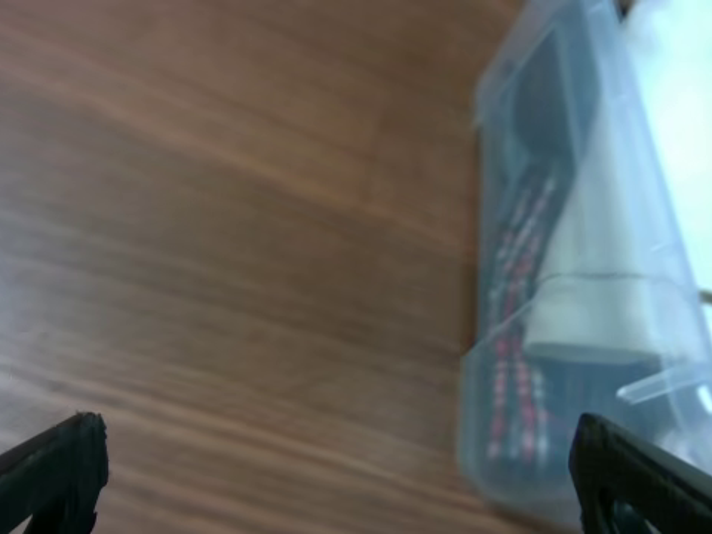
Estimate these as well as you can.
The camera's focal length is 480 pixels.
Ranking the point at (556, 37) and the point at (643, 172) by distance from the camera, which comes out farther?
Of the point at (556, 37) and the point at (643, 172), the one farther from the camera is the point at (556, 37).
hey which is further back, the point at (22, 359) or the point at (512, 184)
Depth comparison of the point at (22, 359) and the point at (512, 184): the farther is the point at (512, 184).
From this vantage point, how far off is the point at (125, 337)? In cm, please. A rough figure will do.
The estimated depth of the point at (125, 337) from the camera is 21 centimeters.
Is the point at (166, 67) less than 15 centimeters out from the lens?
No.
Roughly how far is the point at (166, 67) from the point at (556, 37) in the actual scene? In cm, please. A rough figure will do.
The 3D distance between the point at (166, 67) and the point at (556, 37) comes to 24 centimeters.
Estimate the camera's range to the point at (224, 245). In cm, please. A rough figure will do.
The camera is separated from the point at (224, 245) by 25 centimeters.
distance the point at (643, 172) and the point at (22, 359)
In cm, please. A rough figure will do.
The direct distance between the point at (643, 172) and the point at (22, 359) works out to 25 centimeters.
